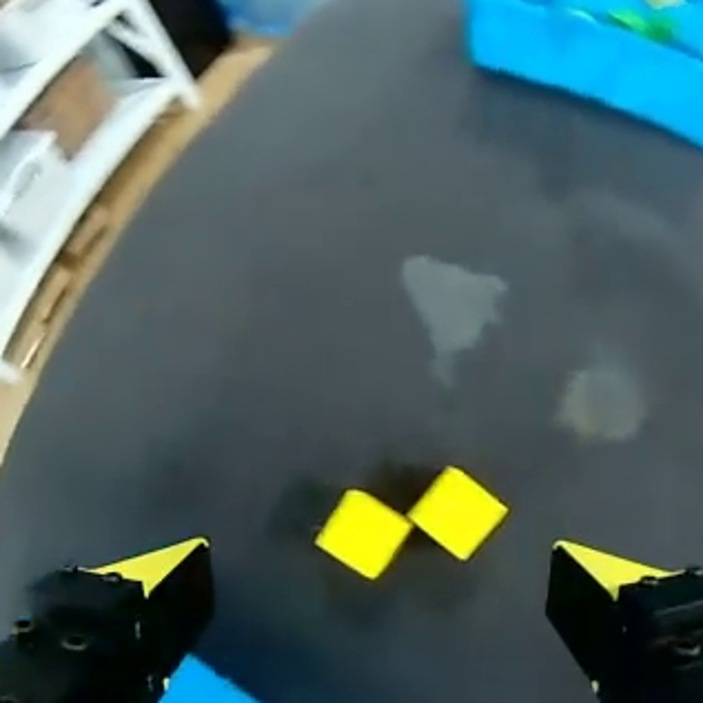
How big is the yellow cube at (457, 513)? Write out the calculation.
Actual size ≈ 3.2 cm
Edges: (435, 540), (480, 486)
Size in the image = √((480 − 435)² + (540 − 486)²) = 70 px
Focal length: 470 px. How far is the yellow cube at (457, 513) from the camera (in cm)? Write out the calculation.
Depth = focal length × actual size / size in the image = 470 × 3.2 / 70 = 21.5 cm
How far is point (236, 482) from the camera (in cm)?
24.8
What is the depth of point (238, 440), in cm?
25.4
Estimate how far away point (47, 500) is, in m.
0.260
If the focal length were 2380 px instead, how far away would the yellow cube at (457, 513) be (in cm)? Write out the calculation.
Depth = focal length × actual size / size in the image = 2380 × 3.2 / 70 = 108.8 cm
